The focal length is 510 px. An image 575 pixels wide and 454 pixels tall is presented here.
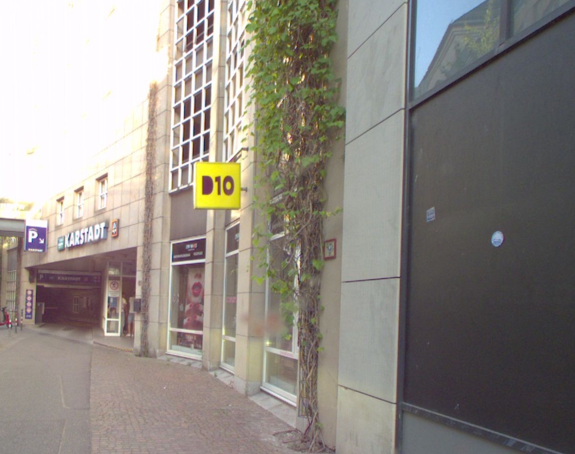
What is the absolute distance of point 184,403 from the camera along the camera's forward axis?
7454mm

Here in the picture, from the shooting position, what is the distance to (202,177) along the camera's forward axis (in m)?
9.24

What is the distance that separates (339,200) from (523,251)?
8.10 ft

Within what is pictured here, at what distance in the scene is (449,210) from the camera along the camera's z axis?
13.5ft

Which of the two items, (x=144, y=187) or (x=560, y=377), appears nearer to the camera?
(x=560, y=377)

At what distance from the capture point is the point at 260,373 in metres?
8.80

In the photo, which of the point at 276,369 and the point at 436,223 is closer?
the point at 436,223

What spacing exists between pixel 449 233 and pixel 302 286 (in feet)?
7.81

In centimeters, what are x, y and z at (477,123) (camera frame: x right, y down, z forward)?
(116, -64, 403)

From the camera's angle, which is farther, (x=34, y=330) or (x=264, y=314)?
(x=34, y=330)

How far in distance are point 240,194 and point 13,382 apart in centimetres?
555

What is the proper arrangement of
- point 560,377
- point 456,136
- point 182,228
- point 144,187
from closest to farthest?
point 560,377 < point 456,136 < point 182,228 < point 144,187

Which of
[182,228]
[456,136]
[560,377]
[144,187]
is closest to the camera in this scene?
[560,377]

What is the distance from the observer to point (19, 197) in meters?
23.2

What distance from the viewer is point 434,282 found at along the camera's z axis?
164 inches

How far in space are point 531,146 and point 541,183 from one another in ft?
0.80

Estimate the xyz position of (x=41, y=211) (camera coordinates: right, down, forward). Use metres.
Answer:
(-12.22, -0.97, 23.77)

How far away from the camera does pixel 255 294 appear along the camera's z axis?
29.4 ft

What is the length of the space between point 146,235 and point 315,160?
30.8 feet

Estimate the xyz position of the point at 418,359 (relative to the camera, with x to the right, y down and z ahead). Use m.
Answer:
(0.93, 1.01, 4.28)

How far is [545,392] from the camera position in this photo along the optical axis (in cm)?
322

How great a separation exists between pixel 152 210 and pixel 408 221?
11104 millimetres

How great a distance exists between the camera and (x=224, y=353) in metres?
11.5
